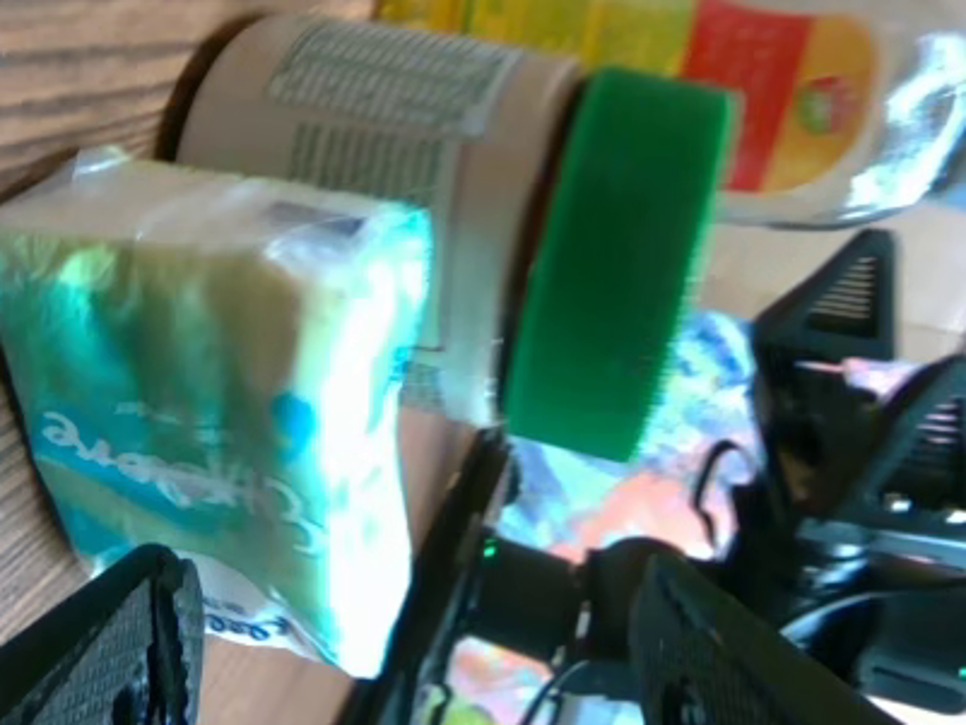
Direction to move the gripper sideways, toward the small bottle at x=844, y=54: right.
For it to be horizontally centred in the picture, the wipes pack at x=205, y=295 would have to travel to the right.
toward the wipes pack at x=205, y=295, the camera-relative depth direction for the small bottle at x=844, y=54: closer
